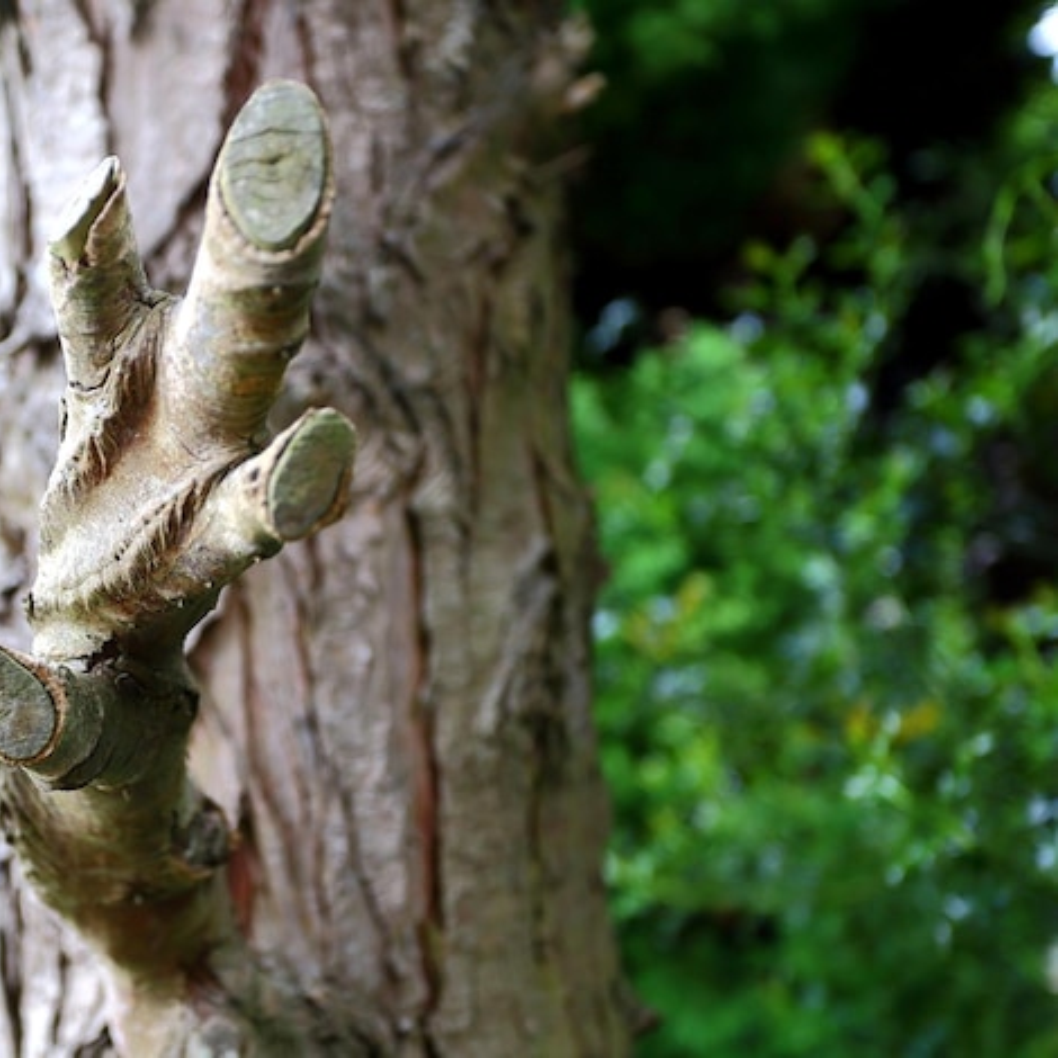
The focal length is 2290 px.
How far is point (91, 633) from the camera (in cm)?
55.1
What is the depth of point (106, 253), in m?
0.50
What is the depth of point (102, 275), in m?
0.50
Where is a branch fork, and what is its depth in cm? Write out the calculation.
Pixel: (138, 548)
Opposite edges: (43, 892), (266, 88)
Apparent size = √((266 - 43)² + (892 - 88)²) = 834 px
Physical size ≈ 19.0 cm
Distance = focal length · physical size / apparent size = 2290 · 19.0 / 834 = 52.2 cm
